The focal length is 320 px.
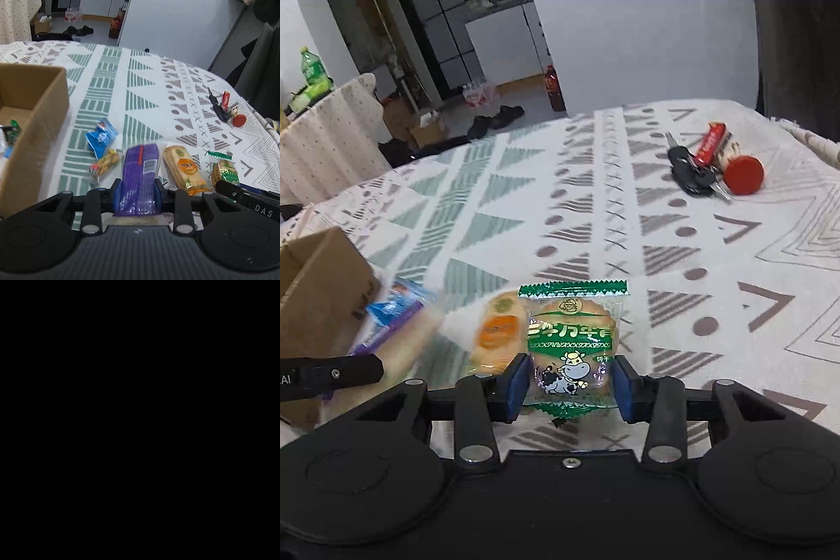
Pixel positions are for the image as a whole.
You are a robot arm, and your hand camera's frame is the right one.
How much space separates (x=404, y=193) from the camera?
0.52 metres

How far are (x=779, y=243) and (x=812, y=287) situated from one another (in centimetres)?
5.4

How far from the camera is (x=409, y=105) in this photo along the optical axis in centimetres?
262.2

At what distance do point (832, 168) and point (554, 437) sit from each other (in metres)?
0.35

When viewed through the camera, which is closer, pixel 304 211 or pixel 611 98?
pixel 304 211

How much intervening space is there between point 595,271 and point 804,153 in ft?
0.87

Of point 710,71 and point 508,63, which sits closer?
point 710,71

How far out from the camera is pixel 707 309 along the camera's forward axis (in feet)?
0.70

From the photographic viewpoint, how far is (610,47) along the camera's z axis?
43.58 inches

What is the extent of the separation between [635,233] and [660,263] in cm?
4.4

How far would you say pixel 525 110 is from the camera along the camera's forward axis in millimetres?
1957

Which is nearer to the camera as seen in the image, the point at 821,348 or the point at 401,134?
the point at 821,348

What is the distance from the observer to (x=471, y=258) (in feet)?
1.06

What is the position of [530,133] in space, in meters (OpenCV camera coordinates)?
(-0.052, -0.249, 0.506)

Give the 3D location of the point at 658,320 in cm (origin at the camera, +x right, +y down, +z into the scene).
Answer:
(7.0, 2.9, 22.1)

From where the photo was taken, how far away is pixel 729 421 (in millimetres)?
63

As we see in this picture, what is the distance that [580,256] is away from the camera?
0.932ft
